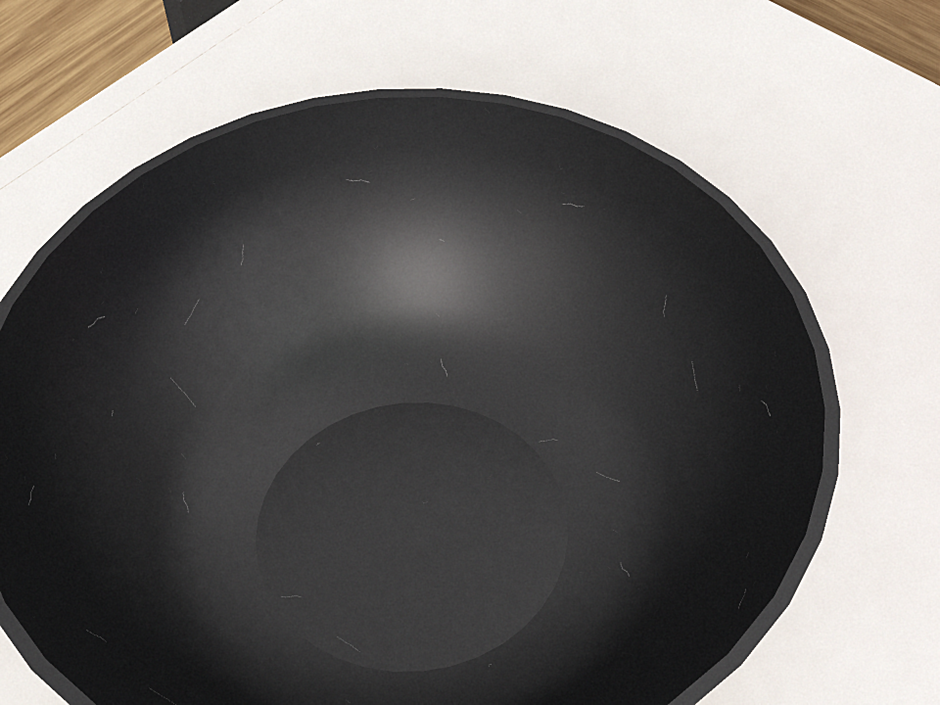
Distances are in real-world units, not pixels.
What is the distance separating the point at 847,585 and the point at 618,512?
5.4 cm

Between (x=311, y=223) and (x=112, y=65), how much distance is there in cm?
87.3

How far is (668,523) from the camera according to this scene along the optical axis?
0.33 m

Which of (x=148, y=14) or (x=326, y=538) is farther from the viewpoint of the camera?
(x=148, y=14)

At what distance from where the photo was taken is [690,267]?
0.34 metres

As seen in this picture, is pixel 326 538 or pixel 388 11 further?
pixel 388 11

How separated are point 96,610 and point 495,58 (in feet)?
0.72

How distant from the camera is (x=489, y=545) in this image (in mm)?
336

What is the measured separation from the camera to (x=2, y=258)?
399 millimetres

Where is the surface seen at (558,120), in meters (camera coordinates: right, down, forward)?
(0.021, -0.054, 0.343)

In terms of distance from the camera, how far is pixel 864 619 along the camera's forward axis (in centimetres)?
32.7

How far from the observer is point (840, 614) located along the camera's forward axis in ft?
1.07

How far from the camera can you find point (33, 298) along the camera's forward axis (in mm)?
316

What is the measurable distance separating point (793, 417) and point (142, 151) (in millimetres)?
213

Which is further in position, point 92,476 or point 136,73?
point 136,73

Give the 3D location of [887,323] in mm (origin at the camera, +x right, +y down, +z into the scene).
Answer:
(107, -7, 379)

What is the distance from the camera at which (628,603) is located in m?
0.32
